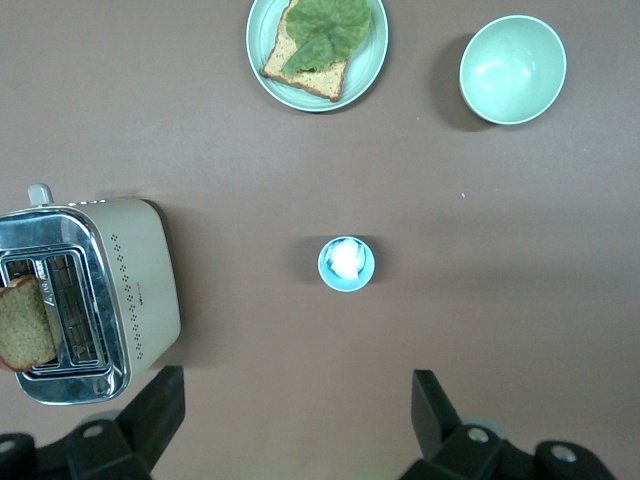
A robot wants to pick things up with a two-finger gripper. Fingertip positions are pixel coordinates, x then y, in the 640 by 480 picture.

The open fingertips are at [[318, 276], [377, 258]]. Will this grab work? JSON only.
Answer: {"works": true}

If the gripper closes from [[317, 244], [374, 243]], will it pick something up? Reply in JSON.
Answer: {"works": true}

